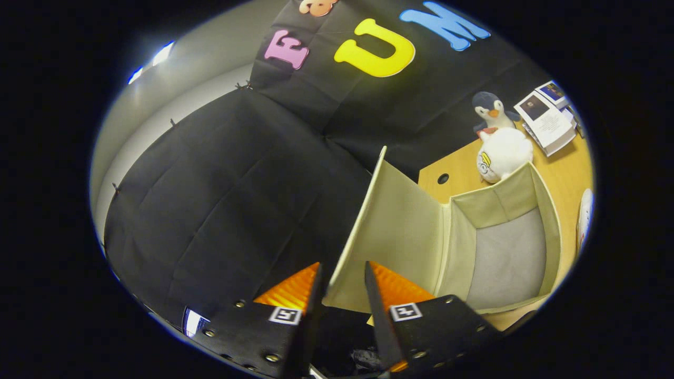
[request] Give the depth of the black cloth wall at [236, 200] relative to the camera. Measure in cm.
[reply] I'd say 59.9 centimetres.
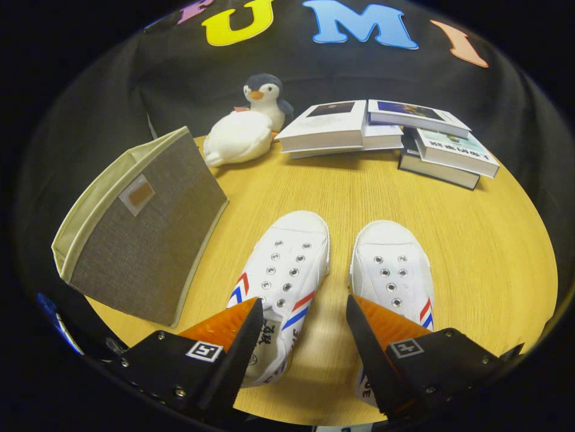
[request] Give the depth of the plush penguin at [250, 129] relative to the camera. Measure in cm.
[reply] I'd say 38.0 centimetres.
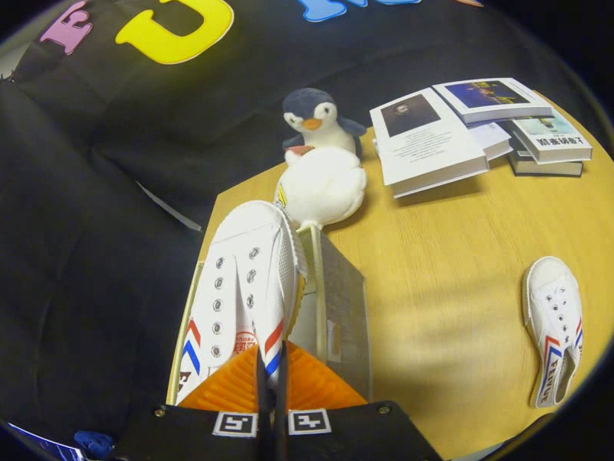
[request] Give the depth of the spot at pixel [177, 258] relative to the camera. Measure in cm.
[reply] I'd say 90.5 centimetres.
